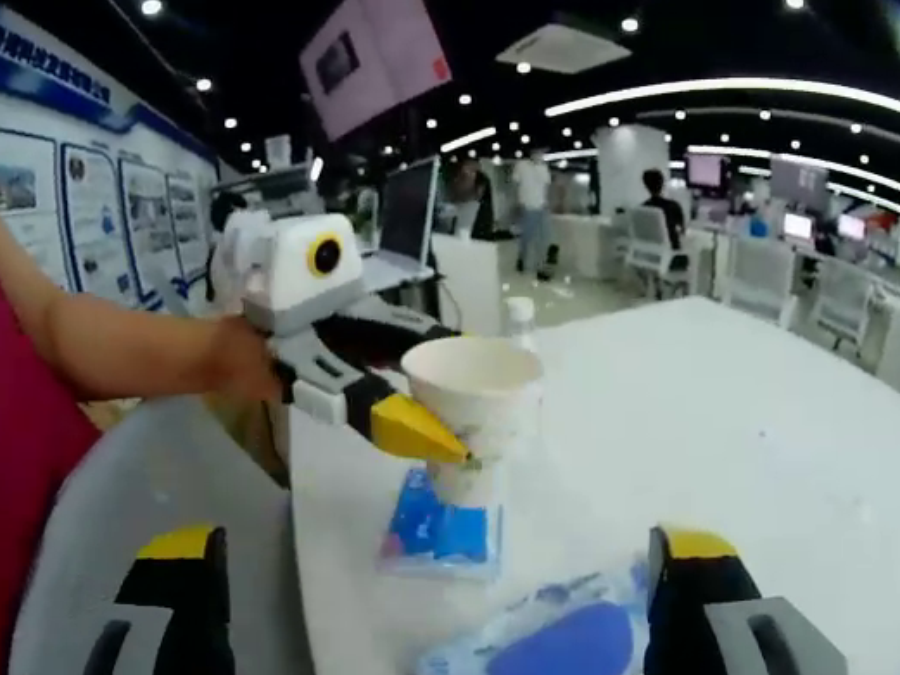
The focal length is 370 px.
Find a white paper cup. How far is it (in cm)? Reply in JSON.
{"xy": [486, 396], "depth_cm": 16.2}
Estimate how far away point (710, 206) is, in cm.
239.9
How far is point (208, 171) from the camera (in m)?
3.62
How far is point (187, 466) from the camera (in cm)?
26.5
